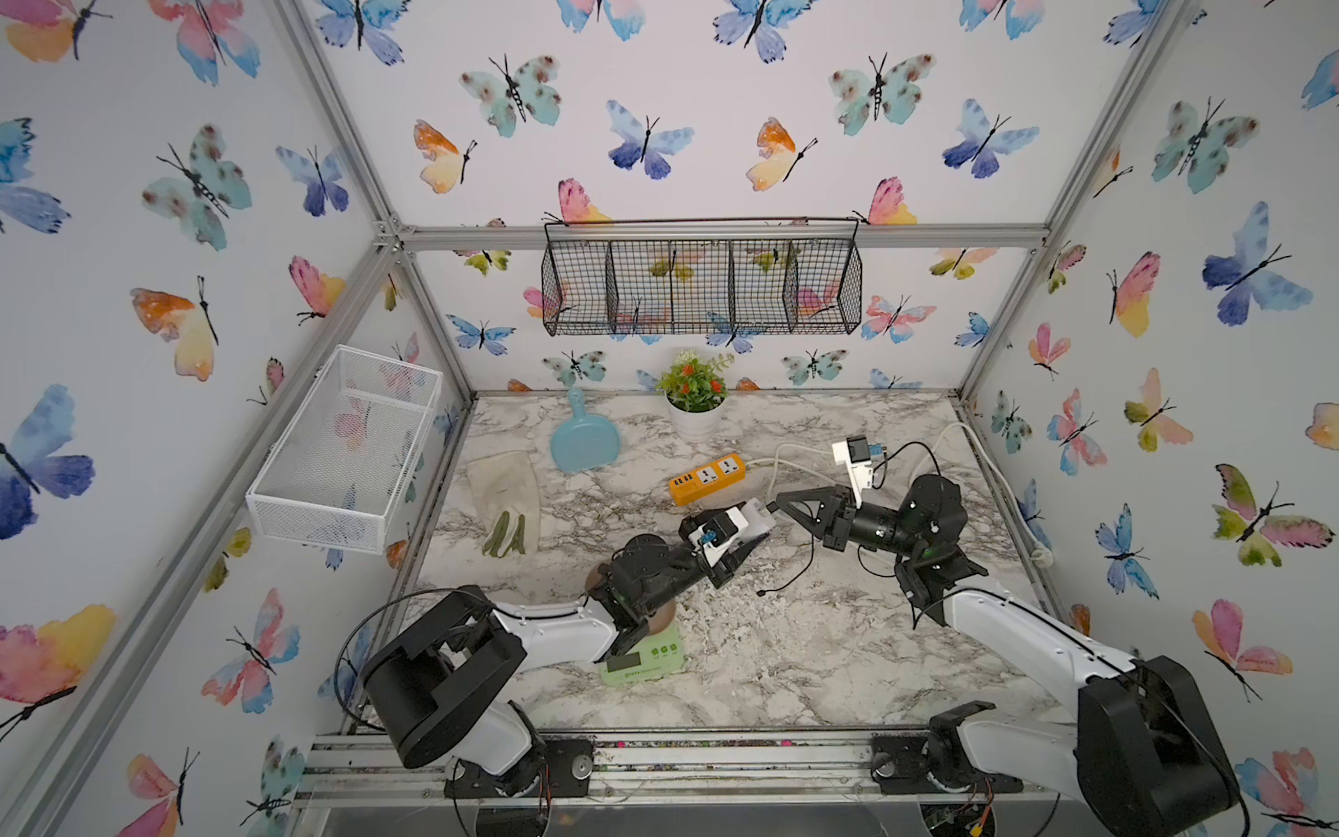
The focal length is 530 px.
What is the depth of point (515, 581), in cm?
93.9
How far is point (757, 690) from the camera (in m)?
0.82
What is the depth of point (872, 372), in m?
1.24
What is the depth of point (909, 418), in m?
1.19
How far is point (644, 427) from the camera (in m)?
1.17
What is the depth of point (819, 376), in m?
1.25
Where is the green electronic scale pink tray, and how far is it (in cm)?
(660, 653), 84.0 cm
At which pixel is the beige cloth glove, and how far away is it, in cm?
(501, 483), 106.4 cm
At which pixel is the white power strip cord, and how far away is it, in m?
(1046, 559), 0.976 m
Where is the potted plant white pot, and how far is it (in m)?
(693, 427), 1.103 m
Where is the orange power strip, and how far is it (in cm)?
(729, 469), 105.8 cm
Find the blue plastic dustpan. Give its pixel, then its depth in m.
(581, 442), 1.131 m
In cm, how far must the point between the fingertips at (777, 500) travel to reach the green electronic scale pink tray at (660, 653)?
32.5
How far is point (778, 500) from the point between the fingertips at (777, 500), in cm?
0.4
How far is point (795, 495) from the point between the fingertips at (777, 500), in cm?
2.8
